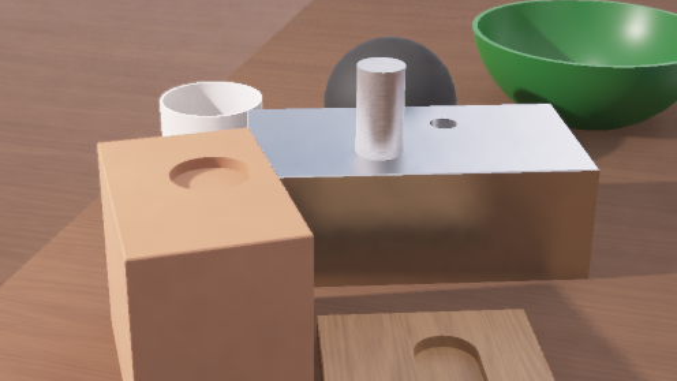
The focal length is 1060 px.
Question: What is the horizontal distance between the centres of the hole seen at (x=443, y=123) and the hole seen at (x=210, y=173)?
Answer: approximately 14 centimeters

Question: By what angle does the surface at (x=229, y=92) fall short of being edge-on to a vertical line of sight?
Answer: approximately 1 degree

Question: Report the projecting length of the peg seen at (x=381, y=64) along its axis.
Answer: approximately 4 centimeters

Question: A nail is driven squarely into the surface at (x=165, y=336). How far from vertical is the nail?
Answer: approximately 90 degrees

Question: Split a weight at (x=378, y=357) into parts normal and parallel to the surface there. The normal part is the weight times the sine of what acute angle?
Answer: approximately 90 degrees

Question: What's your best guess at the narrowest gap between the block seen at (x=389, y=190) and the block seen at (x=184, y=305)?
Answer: approximately 1 centimeter

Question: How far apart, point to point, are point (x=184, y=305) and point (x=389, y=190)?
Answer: approximately 13 centimeters

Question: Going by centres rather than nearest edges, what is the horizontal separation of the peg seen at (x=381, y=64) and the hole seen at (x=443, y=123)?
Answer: approximately 4 centimeters

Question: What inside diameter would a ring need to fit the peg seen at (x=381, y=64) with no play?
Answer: approximately 2 centimeters

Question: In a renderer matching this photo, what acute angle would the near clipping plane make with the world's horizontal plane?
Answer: approximately 65 degrees

